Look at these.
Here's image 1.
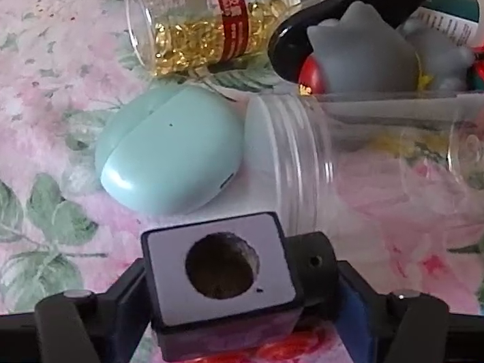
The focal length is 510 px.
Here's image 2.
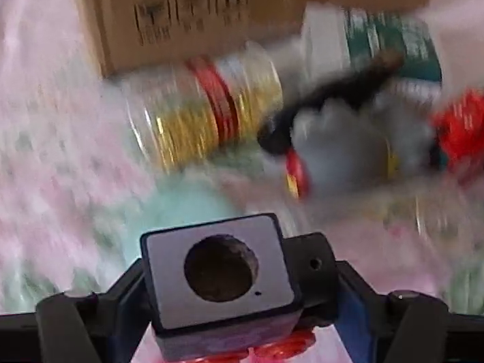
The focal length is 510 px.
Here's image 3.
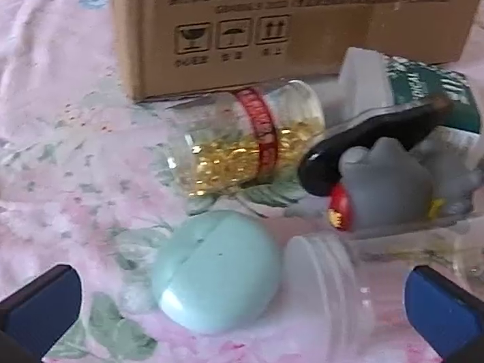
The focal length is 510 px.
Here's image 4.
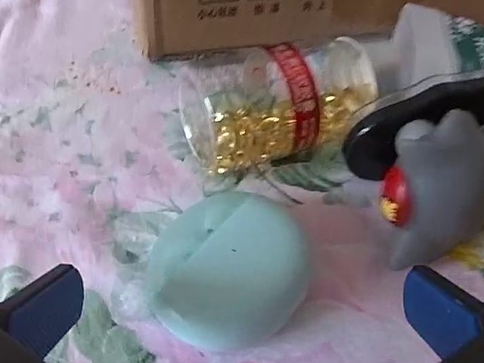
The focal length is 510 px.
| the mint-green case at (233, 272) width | 5 centimetres |
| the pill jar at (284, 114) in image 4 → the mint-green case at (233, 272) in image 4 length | 6 centimetres |
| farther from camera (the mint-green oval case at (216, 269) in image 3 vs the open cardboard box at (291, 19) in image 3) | the open cardboard box |
